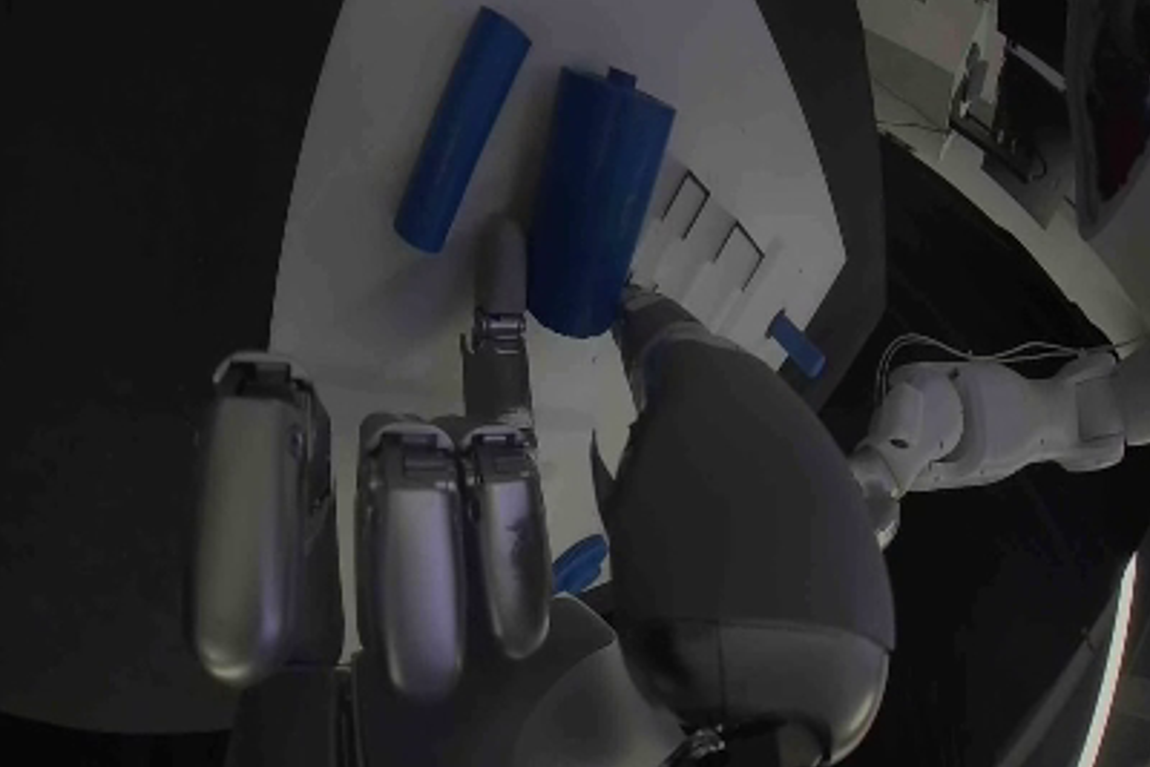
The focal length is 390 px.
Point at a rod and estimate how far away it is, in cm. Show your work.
Pixel: (458, 124)
Endpoints: (409, 246), (506, 22)
Apparent span = √((506 − 409)² + (246 − 22)²) = 244 px
Real span ≈ 5.0 cm
Distance from the camera = focal length × real span / apparent span = 390 × 5.0 / 244 = 8.0 cm
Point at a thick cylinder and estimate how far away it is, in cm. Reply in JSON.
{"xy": [593, 205], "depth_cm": 10.0}
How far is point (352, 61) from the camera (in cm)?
7.3
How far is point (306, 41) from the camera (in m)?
0.07
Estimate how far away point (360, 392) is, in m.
0.12
